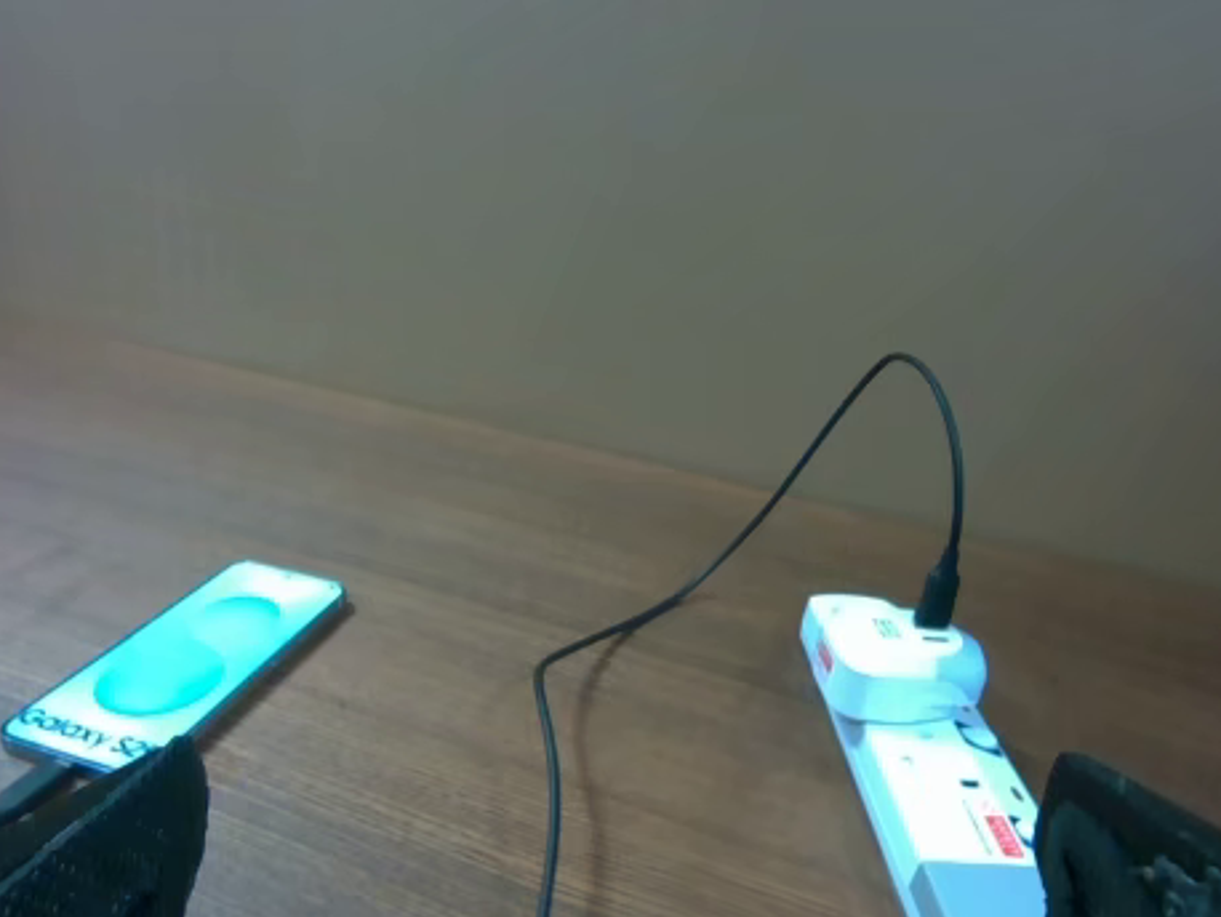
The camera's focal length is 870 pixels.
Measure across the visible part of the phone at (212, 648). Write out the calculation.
Real size ≈ 14.2 cm
Edge pixels: (55, 758), (315, 577)
Size in the image = √((315 - 55)² + (758 - 577)²) = 317 px
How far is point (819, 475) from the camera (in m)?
0.625
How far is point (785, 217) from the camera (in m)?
0.565
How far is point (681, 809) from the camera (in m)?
0.346
